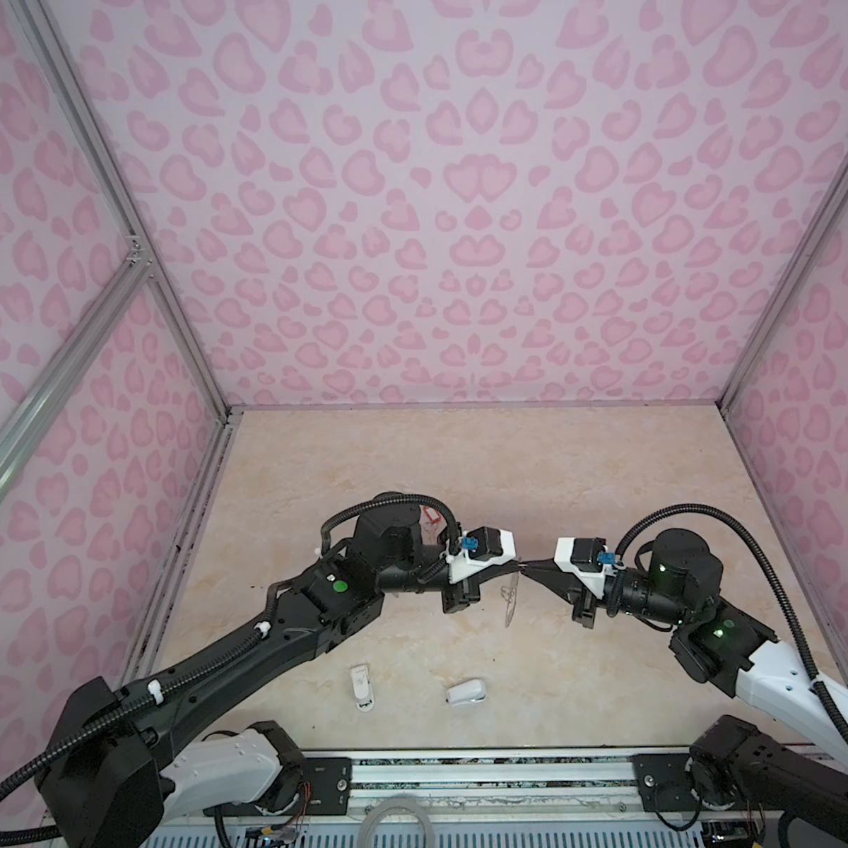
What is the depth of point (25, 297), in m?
0.713
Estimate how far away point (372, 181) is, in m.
0.884
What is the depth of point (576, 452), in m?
1.146
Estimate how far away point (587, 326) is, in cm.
110.4
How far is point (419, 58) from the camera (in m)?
0.761
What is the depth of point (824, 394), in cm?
96.7
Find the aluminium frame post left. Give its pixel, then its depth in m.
(70, 82), 0.740 m
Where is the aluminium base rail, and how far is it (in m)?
(321, 796), 0.739 m
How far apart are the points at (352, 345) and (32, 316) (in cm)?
54.9
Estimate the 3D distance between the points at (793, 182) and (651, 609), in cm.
75.6
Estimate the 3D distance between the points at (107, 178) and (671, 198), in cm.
92.2
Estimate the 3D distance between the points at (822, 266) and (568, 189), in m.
0.483
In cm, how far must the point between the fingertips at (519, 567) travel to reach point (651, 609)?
16.5
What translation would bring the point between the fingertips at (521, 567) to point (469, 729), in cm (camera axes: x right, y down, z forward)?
-6.5, 26.7, 9.9
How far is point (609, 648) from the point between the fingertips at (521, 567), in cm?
30.1
